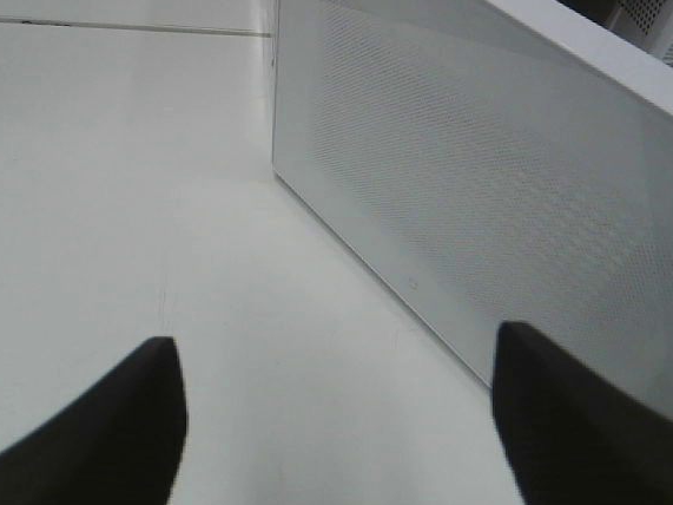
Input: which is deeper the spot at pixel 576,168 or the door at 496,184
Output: door at 496,184
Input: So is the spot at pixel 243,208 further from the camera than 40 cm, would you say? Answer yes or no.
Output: Yes
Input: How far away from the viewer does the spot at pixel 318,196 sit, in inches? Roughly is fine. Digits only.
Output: 19
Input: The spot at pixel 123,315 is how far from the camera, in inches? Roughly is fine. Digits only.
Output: 17
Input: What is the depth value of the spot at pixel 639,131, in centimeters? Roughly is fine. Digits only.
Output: 24
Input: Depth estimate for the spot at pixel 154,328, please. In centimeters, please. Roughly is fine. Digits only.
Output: 43
